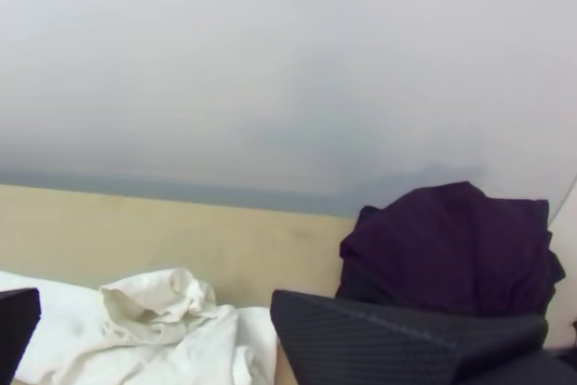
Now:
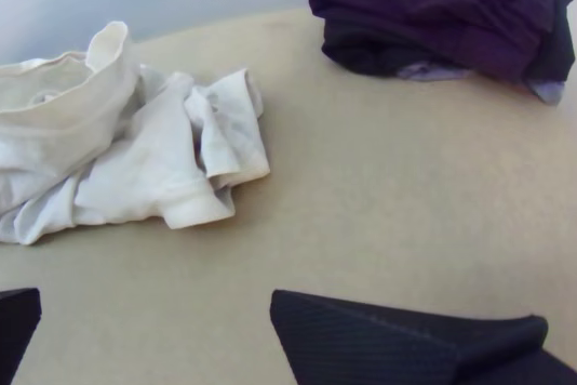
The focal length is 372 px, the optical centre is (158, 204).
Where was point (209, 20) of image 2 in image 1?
[239, 177]
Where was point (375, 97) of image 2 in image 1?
hidden
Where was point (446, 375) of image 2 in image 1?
on the gripper
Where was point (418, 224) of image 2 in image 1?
out of view
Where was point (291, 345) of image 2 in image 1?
on the gripper
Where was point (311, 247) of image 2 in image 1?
out of view
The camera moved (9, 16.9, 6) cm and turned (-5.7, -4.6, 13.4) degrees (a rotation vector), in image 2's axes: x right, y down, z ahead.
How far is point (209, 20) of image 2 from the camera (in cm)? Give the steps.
Match in image 1: (239, 177)
Lens distortion: too large to triangulate
Estimated depth ~ 59.4 cm
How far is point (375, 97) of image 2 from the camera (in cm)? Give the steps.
Match in image 1: hidden, so can't triangulate
Estimated depth ~ 29.7 cm
